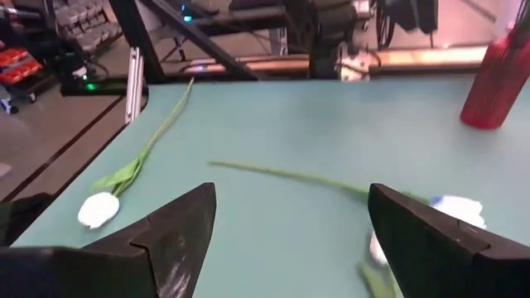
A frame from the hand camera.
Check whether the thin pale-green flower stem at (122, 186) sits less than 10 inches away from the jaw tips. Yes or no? No.
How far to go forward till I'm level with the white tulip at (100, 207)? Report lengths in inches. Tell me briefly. It's 7.6 inches.
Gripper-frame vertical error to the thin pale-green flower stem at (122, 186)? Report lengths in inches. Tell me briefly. The gripper should go 4.9 inches down.
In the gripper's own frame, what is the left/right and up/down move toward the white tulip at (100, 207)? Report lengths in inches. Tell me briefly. You'd move 8.8 inches to the left and 5.1 inches down.
